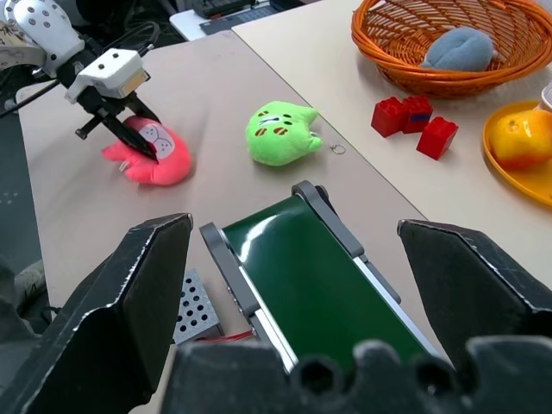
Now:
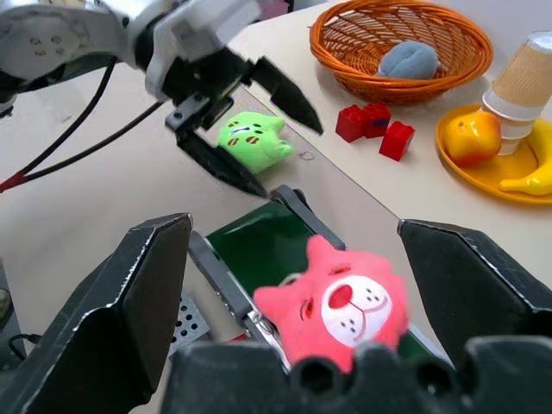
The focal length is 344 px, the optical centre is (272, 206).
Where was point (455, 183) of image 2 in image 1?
[500, 187]
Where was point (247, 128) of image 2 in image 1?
[277, 119]
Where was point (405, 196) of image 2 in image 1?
[441, 198]
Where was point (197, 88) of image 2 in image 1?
moved
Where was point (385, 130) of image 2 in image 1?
[424, 126]
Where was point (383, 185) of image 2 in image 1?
[417, 185]
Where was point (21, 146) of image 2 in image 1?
[62, 127]
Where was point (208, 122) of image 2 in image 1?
moved
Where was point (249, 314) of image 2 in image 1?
[256, 312]
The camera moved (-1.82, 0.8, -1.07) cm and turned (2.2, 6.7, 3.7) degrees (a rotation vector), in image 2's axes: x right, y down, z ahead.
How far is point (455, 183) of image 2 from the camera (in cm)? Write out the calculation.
Same point in image 1: (500, 187)
Lens distortion: small
Without the rotation = (500, 187) rotated by (-2.2, -6.7, -3.7) degrees = (445, 189)
Parallax in x = 445 - 455 = -10 px
Pixels from centre = 445 - 272 = 173 px
Depth = (focal length · move right - pixels from centre · move ahead) / parallax = (344 · (-1.82) - 173 · (-1.07)) / (-10) = (-626.08 - (-185.11)) / (-10) = -440.97 / (-10) = 44.1 cm
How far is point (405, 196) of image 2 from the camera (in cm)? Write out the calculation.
Same point in image 1: (441, 198)
Lens distortion: small
Without the rotation = (441, 198) rotated by (-2.2, -6.7, -3.7) degrees = (393, 202)
Parallax in x = 393 - 405 = -12 px
Pixels from centre = 393 - 272 = 121 px
Depth = (focal length · move right - pixels from centre · move ahead) / parallax = (344 · (-1.82) - 121 · (-1.07)) / (-12) = (-626.08 - (-129.47)) / (-12) = -496.61 / (-12) = 41.4 cm
